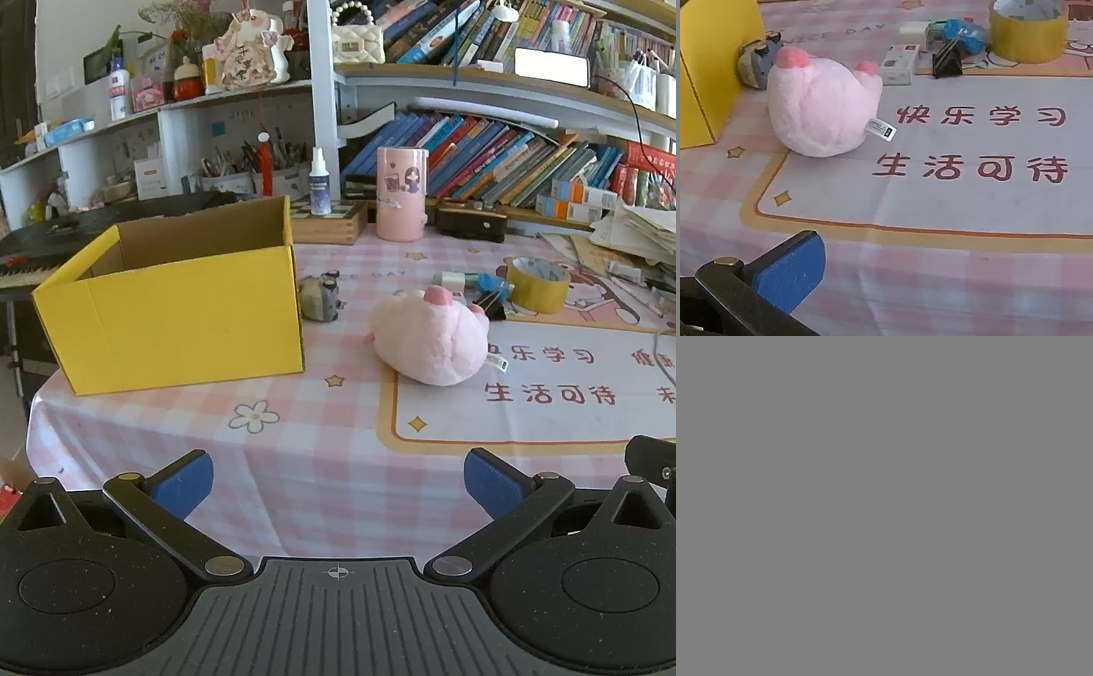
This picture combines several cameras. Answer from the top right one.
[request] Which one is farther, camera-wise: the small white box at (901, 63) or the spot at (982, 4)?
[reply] The spot at (982, 4), it's more distant.
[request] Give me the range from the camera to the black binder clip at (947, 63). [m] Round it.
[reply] It's about 0.40 m away.
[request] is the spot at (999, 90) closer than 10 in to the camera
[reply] No.
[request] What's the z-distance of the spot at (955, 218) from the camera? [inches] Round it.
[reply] 11 in from the camera.
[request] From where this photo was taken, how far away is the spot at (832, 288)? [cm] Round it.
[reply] Looks like 29 cm.
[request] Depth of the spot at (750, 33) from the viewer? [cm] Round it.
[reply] 49 cm or so.
